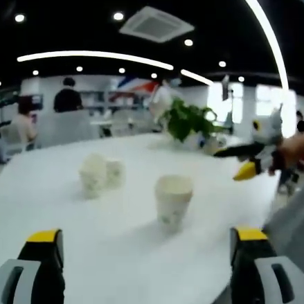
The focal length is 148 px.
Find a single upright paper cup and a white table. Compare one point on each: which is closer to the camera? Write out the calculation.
Single upright paper cup: pixel (173, 201), depth ≈ 23.6 cm
White table: pixel (113, 274), depth ≈ 18.2 cm
Depths: 18.2 < 23.6
Closer to the camera: white table
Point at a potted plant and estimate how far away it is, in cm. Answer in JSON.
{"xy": [187, 120], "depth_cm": 75.3}
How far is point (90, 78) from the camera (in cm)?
433.7
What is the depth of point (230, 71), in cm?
350.3
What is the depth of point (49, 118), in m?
0.954
